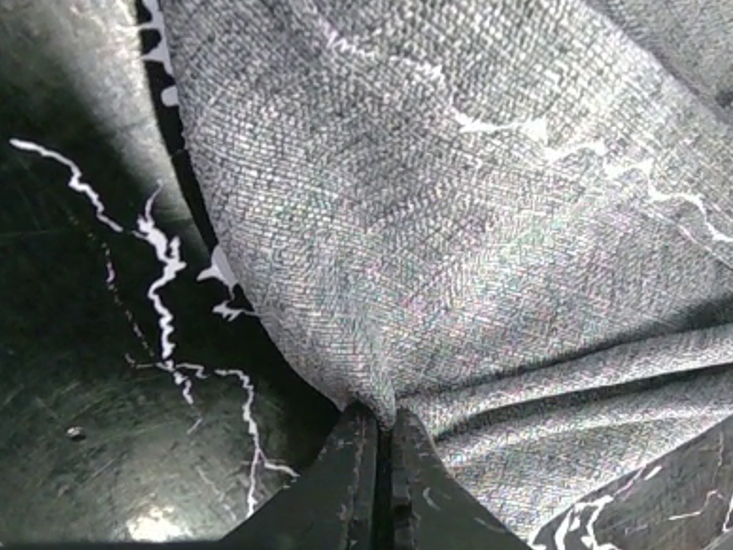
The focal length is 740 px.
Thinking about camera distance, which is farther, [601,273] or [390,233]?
[601,273]

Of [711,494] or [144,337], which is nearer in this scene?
[144,337]

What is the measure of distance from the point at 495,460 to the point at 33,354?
0.102 m

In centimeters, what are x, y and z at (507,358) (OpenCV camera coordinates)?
(3.1, 1.9, 16.1)

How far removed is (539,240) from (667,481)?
0.118 metres

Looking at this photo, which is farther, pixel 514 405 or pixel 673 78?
pixel 514 405

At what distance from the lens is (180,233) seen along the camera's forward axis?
0.398 ft

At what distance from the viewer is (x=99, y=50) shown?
106 mm

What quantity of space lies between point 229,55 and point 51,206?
34 millimetres

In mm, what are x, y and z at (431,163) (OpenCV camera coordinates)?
(12, -20, 133)

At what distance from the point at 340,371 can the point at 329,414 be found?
0.019m

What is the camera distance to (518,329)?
15.9cm

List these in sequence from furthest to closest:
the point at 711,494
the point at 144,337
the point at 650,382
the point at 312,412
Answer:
the point at 711,494, the point at 650,382, the point at 312,412, the point at 144,337

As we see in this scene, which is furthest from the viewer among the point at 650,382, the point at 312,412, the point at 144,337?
the point at 650,382

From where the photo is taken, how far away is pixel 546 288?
0.520ft

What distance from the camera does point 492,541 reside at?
7.9cm

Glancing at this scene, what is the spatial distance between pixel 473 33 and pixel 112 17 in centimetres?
5.5

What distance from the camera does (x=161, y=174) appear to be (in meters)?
0.117

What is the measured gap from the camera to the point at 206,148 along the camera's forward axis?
0.375ft

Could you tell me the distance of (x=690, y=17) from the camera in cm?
15.2

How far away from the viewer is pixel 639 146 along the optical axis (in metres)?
0.148

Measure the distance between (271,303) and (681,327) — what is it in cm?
10.8

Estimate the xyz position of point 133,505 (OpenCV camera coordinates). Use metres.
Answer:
(-0.044, 0.044, 0.138)
